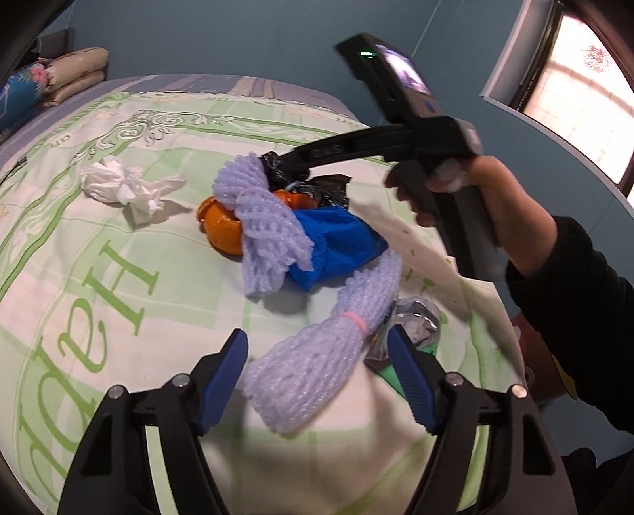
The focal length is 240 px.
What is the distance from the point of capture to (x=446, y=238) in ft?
0.580

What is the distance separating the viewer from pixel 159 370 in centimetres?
11.7

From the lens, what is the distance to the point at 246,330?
154mm

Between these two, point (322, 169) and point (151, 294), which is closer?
point (151, 294)

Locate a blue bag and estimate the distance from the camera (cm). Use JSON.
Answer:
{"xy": [341, 238], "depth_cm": 18.0}

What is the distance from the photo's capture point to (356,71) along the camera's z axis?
0.128m

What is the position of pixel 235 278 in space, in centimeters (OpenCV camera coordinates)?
(-6.3, 0.7, 18.2)

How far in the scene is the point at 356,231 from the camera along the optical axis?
179 millimetres

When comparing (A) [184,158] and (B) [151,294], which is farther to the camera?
(A) [184,158]

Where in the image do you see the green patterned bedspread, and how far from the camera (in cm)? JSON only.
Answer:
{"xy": [119, 277], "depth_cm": 14.5}

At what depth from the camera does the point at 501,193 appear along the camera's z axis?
0.131 m

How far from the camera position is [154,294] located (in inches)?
5.83

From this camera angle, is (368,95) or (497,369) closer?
(497,369)

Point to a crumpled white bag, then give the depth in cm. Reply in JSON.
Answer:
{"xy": [123, 186], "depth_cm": 17.4}

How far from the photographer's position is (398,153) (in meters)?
0.141

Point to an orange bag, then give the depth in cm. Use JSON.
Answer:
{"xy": [222, 226], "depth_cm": 18.3}

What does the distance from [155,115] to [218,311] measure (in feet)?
1.607

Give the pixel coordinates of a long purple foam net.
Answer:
(317, 357)

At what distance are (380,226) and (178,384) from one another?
270 mm

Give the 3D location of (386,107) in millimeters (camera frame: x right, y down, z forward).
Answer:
(46, -108, 132)

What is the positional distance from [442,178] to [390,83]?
74mm

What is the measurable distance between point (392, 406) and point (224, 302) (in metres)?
0.137
